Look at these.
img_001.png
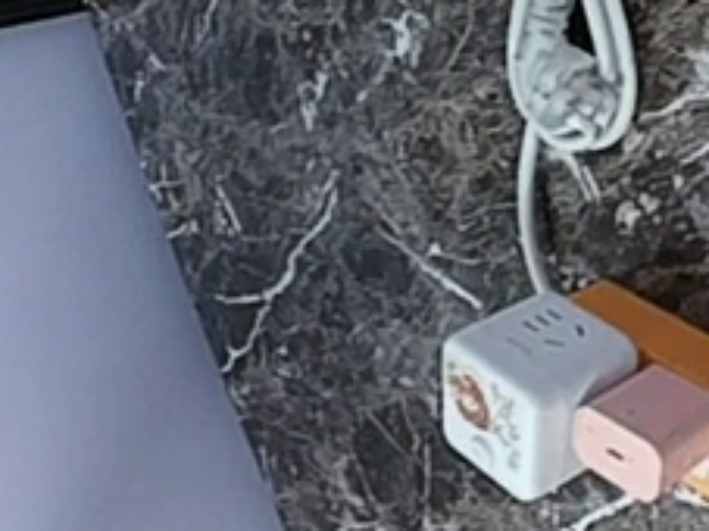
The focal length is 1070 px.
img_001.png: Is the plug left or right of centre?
Right
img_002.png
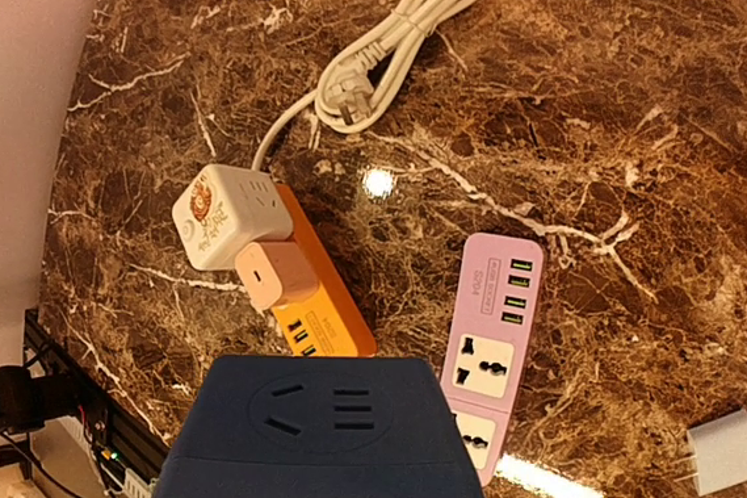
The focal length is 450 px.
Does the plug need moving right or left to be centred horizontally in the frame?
Right
